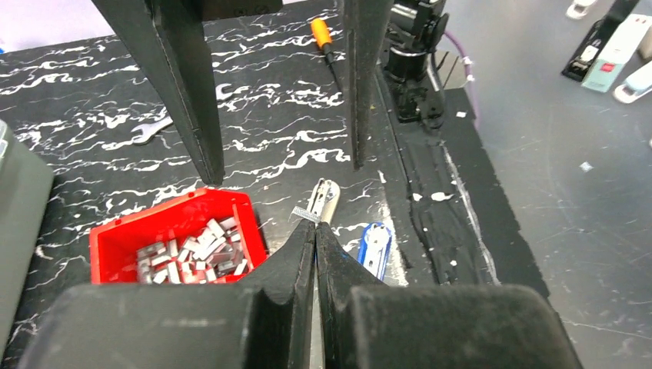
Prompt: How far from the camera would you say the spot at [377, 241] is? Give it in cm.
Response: 41.9

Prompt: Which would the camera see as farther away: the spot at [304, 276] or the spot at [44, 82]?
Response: spot at [44, 82]

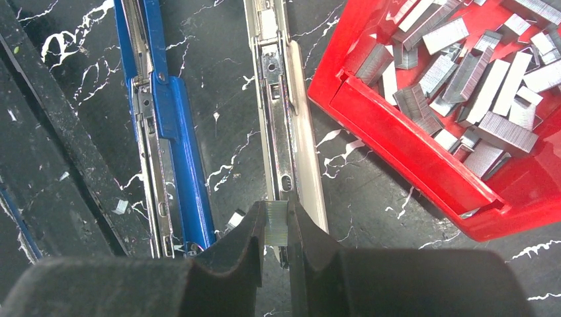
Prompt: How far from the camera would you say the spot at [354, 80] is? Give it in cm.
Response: 14.3

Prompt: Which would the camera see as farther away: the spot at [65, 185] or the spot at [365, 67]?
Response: spot at [65, 185]

